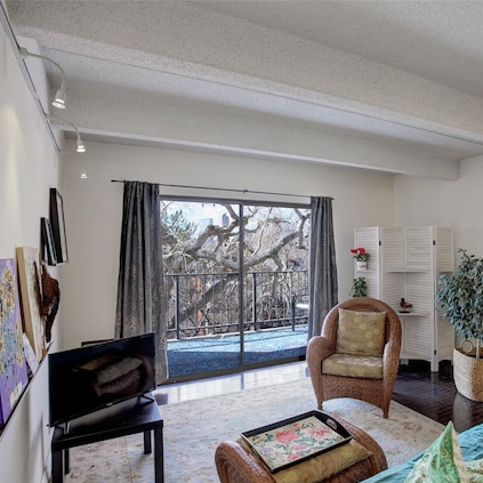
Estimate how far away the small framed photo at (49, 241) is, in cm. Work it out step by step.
Edge pixels: (41, 217), (52, 266)
Real span: about 31.6 cm
Apparent span = sqrt((52 - 41)^2 + (266 - 217)^2) = 50 px
Focal length: about 360 px
Depth = focal length * real span / apparent span = 360 * 31.6 / 50 = 227.5 cm
